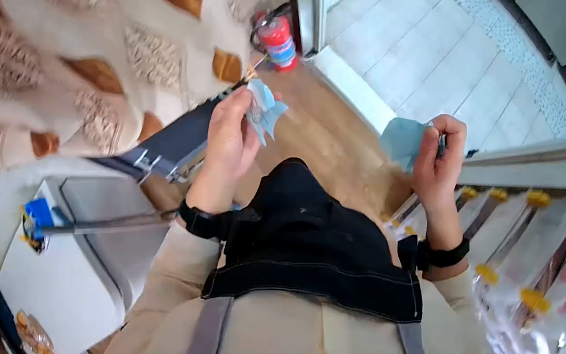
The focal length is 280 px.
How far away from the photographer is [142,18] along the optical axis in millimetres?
475

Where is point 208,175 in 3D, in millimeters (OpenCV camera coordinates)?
(-88, -1, 315)

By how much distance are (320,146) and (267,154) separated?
28.0cm

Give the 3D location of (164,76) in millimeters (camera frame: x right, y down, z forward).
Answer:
(-330, -277, 681)

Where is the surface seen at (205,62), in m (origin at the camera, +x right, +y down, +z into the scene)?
(-0.220, -0.327, 0.714)

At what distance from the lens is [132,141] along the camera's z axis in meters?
0.699

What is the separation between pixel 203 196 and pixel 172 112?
0.571 m

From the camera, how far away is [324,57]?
1350 mm

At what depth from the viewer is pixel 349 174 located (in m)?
1.297

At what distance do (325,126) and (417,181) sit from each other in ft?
3.376

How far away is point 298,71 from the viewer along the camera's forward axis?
131.6 cm

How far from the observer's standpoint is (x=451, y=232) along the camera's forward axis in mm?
305

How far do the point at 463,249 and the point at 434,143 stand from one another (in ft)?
0.566

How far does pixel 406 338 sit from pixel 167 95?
31.64 inches

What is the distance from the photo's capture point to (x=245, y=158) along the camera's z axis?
0.329 meters

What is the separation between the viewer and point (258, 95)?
272 mm

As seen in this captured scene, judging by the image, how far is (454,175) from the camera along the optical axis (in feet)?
0.898
